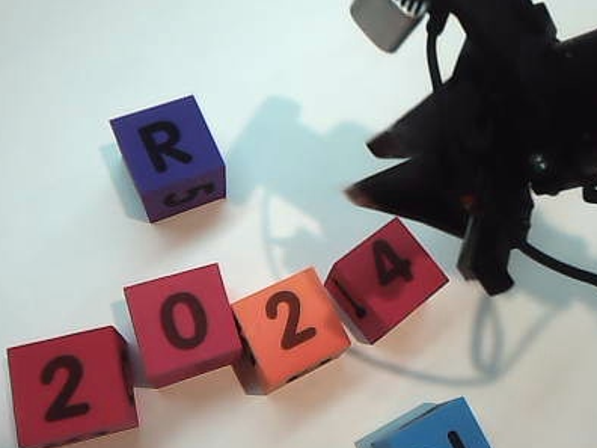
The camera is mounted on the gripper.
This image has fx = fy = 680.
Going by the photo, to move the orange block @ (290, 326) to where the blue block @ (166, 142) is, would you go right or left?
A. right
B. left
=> B. left
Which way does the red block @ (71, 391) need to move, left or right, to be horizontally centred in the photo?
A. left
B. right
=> B. right
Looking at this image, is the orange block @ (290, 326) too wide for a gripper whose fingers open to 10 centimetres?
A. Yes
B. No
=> B. No
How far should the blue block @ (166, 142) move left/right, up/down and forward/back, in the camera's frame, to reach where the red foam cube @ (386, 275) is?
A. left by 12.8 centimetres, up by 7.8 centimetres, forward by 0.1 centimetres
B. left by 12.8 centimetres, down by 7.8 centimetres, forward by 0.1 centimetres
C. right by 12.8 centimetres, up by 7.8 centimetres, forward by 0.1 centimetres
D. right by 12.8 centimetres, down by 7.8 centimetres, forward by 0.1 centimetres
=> D. right by 12.8 centimetres, down by 7.8 centimetres, forward by 0.1 centimetres
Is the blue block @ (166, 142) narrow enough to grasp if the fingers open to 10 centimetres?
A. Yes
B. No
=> A. Yes
